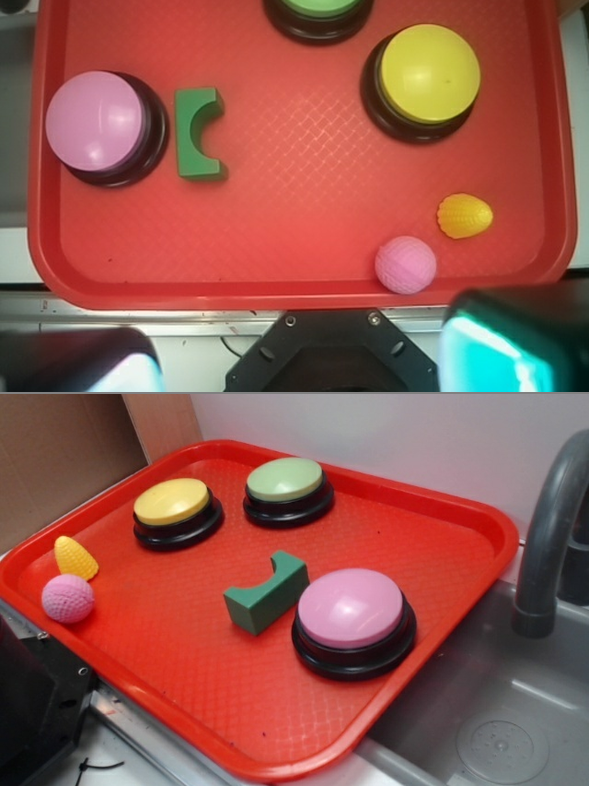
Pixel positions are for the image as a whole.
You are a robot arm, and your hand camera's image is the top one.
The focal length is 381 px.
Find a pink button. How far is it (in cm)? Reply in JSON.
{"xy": [96, 122], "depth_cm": 25.1}
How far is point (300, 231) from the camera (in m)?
0.284
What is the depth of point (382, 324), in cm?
26.7
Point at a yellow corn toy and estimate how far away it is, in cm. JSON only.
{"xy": [464, 215], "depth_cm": 25.4}
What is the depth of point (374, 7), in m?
0.295
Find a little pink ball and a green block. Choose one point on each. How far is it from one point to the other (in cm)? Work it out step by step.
Little pink ball: at (406, 265), depth ≈ 24.7 cm
Green block: at (198, 135), depth ≈ 27.3 cm
Gap in the image plane ≈ 16.9 cm
Depth gap = 27.3 - 24.7 = 2.6 cm
Total distance = sqrt(gap in the image plane^2 + depth gap^2) = sqrt(16.9^2 + 2.6^2) = 17.1 cm
